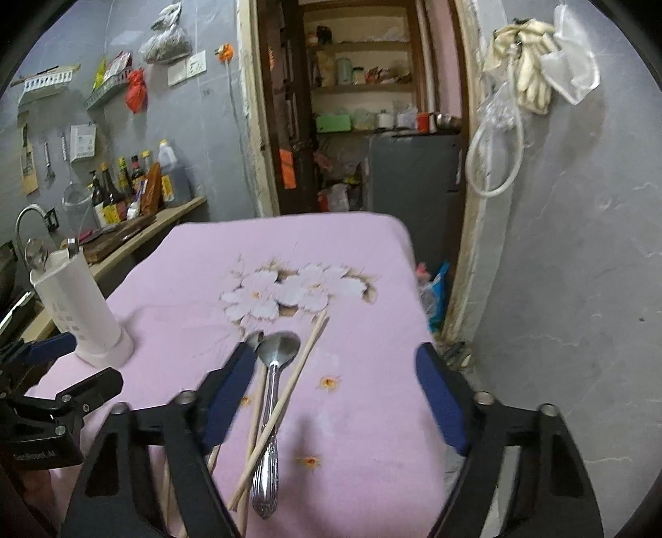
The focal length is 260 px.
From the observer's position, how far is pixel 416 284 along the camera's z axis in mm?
289

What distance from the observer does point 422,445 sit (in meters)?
0.133

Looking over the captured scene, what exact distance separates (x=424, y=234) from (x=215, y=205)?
943 millimetres

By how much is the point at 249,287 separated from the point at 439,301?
3.351 ft

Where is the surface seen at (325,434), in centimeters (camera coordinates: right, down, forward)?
(-0.5, 10.1, 14.5)

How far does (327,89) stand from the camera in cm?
155.9

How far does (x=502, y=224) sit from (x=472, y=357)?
0.604 meters

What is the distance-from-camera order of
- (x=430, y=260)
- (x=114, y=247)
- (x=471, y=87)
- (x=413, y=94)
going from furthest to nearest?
(x=413, y=94) → (x=430, y=260) → (x=471, y=87) → (x=114, y=247)

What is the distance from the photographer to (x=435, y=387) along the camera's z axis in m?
0.084

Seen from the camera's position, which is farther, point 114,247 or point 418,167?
point 418,167

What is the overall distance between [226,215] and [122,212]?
1.408 feet

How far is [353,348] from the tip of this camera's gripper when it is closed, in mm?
85

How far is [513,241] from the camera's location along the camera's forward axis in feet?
2.182

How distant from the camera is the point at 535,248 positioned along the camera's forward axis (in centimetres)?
54.0

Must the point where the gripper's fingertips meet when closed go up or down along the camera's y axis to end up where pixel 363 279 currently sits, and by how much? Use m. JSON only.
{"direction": "up", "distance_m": 0.036}

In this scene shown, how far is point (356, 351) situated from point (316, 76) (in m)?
2.032

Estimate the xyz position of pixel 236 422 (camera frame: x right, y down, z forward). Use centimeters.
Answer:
(-6.9, 10.3, 15.4)

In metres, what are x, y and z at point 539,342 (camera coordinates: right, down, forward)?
(0.559, 0.169, 0.503)

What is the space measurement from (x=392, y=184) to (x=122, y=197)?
113.5 centimetres

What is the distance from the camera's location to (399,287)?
0.914 ft

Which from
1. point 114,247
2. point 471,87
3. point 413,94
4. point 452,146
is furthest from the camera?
point 413,94

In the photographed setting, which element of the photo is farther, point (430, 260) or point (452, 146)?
point (430, 260)

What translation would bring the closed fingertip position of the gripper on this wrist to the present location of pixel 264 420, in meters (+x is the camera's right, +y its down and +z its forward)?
(-0.049, 0.063, 0.025)

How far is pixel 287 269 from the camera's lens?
33.3 centimetres

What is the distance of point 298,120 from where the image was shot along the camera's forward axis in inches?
51.30

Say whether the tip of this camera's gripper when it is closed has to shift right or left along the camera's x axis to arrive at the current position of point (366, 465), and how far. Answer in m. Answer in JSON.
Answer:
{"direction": "right", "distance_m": 0.020}

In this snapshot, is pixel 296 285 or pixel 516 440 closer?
pixel 516 440
